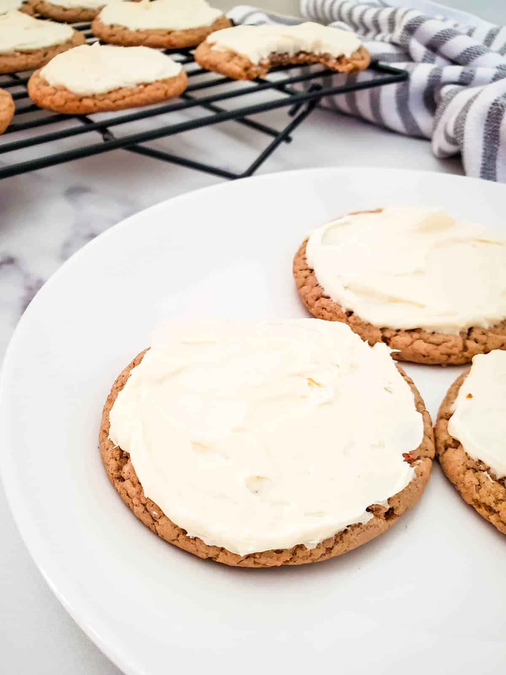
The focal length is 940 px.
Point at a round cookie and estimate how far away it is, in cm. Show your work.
Position in the image: (266, 557)
Endpoints: (113, 484), (412, 503)
Span in pixels = √((412 − 113)² + (503 − 484)²) = 300 px
True span ≈ 7.0 cm
Distance = focal length × true span ÷ span in pixels = 940 × 7.0 ÷ 300 = 21.9 cm
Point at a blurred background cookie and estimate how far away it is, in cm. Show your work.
Position in the image: (280, 49)
Endpoints: (195, 52), (364, 47)
Span in pixels = √((364 − 195)² + (52 − 47)²) = 169 px
True span ≈ 6.5 cm
Distance = focal length × true span ÷ span in pixels = 940 × 6.5 ÷ 169 = 36.2 cm
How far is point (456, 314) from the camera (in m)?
0.26
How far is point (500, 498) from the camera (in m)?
0.23
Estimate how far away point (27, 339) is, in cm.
24.8
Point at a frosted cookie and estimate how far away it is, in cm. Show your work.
Position in the image: (266, 441)
Endpoints: (102, 433), (431, 449)
Span in pixels = √((431 − 102)² + (449 − 433)²) = 329 px
True span ≈ 7.9 cm
Distance = focal length × true span ÷ span in pixels = 940 × 7.9 ÷ 329 = 22.6 cm
